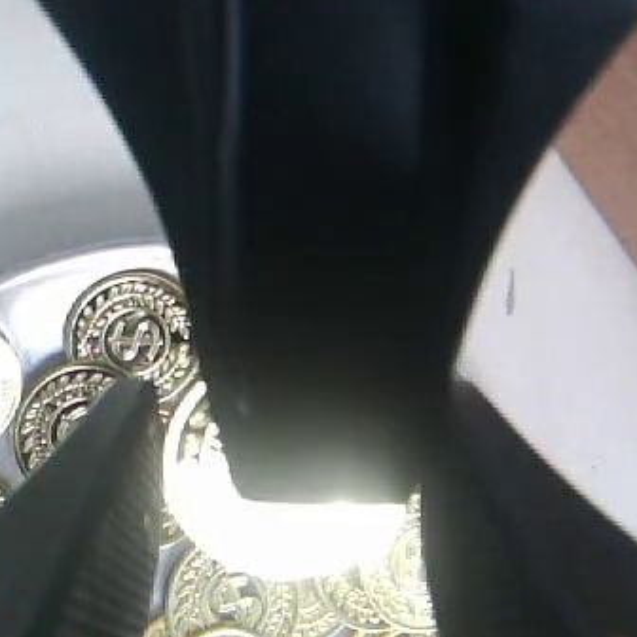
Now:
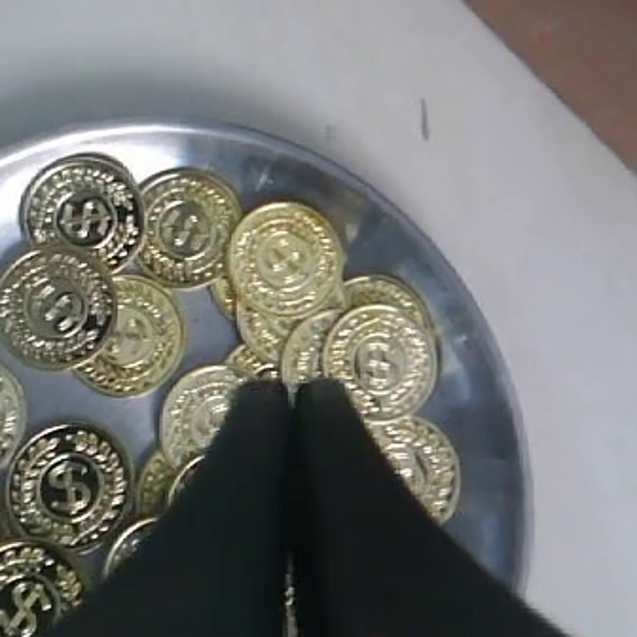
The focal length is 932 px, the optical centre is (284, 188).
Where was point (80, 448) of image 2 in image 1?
hidden
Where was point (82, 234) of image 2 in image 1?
[129, 356]
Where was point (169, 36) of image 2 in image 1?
hidden
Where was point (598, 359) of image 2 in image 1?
out of view
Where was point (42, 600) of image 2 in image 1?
out of view
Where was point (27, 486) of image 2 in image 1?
hidden
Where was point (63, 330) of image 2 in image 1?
hidden
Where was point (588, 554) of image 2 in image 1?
out of view
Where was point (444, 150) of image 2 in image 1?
[528, 331]
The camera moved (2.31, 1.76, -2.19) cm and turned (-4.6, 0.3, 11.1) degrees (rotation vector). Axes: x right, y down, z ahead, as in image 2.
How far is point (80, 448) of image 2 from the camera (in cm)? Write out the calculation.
Same point in image 1: hidden, so can't triangulate
Estimated depth ≈ 25.2 cm
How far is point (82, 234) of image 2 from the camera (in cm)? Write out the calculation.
Same point in image 1: (129, 356)
Lens distortion: small
With the camera's turn undone = (129, 356) rotated by (4.6, -0.3, -11.1) degrees = (154, 307)
Shift in y = 307 − 234 = 73 px
Pixels from centre = 307 − 188 = 119 px
Depth = (focal length × move down − pixels from centre × move ahead) ÷ shift = (932 × 1.76 − 119 × (-2.19)) ÷ 73 = (1640.32 − (-260.61)) ÷ 73 = 1900.93 ÷ 73 = 26.0 cm
